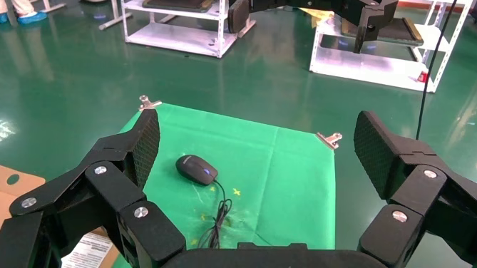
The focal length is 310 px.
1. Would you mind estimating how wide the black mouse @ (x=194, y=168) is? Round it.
Close to 5 cm.
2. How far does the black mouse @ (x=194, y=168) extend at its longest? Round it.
It comes to about 10 cm.
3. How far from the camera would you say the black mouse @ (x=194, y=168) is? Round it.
Roughly 71 cm.
